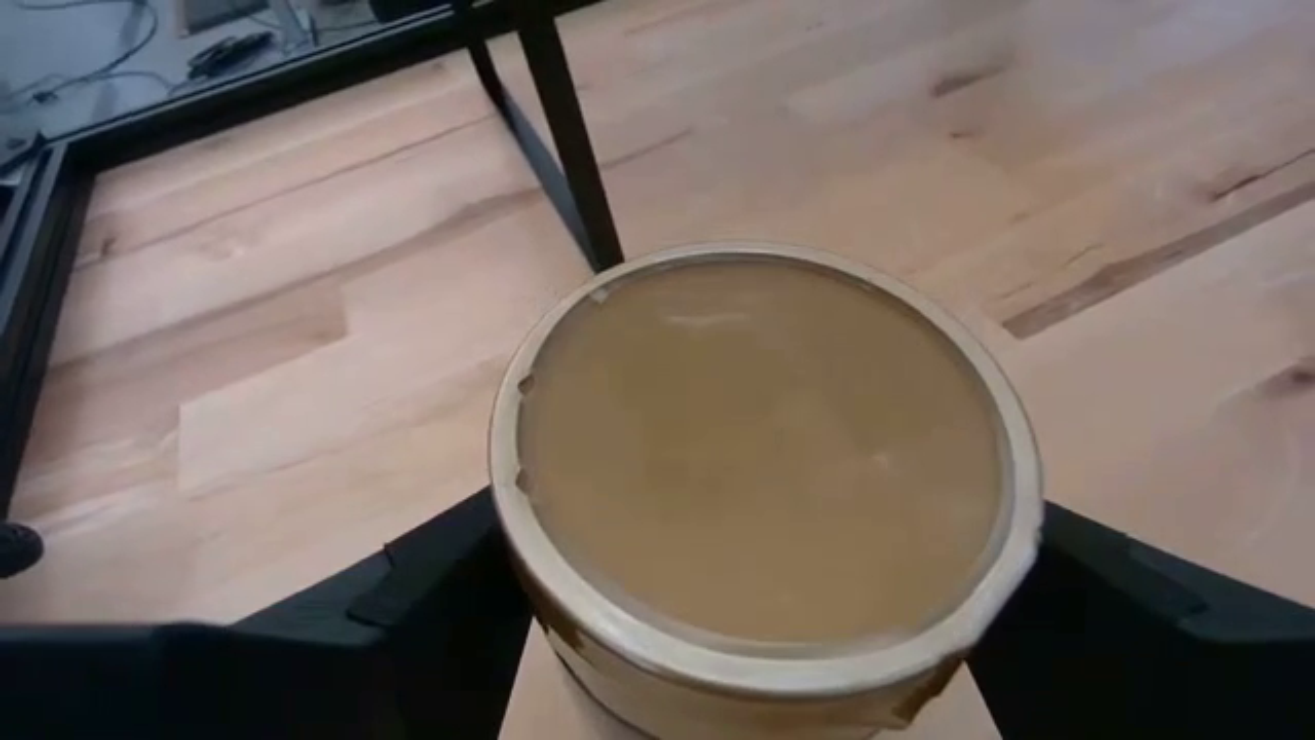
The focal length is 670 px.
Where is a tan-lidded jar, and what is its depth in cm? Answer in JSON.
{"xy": [765, 449], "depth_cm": 7.7}
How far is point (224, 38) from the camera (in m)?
2.580
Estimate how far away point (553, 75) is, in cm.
19.3
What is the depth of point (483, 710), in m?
0.078
